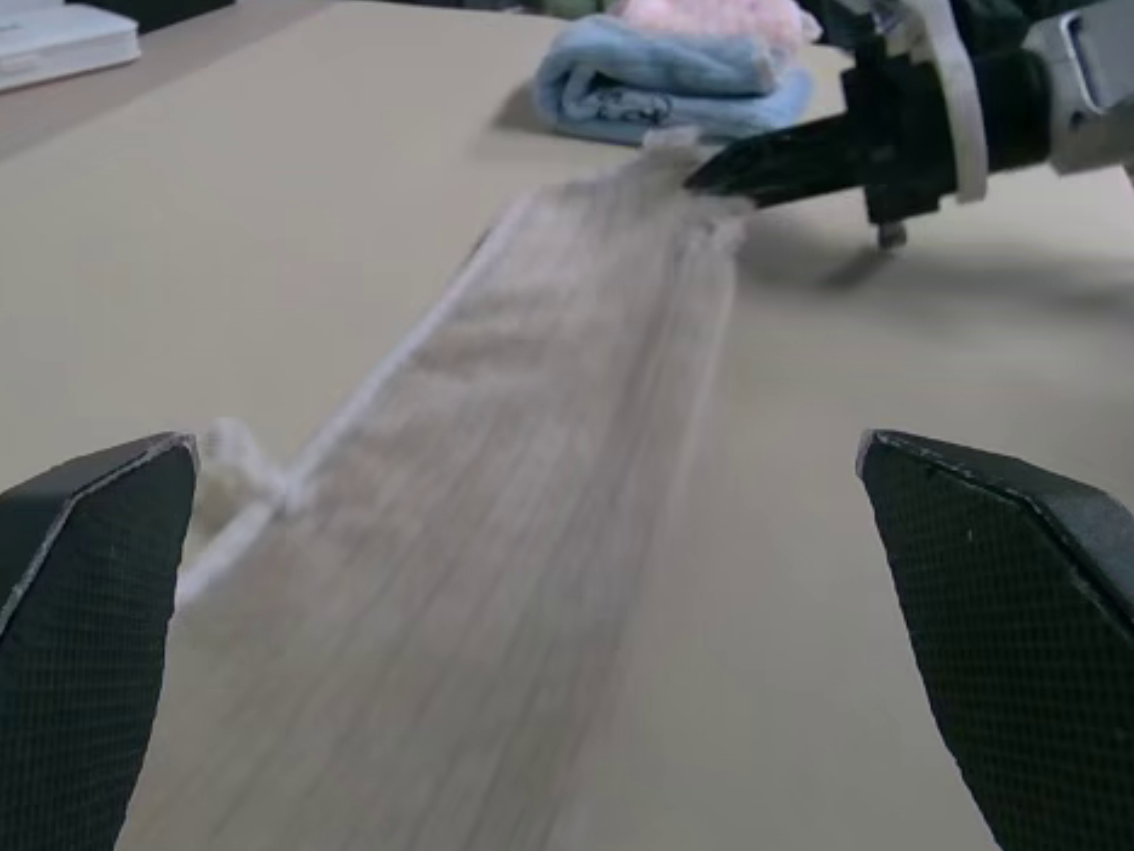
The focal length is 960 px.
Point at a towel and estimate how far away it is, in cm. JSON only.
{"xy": [616, 81], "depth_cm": 55.2}
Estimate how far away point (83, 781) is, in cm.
7.2
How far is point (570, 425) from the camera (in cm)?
30.0
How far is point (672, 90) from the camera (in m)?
0.541
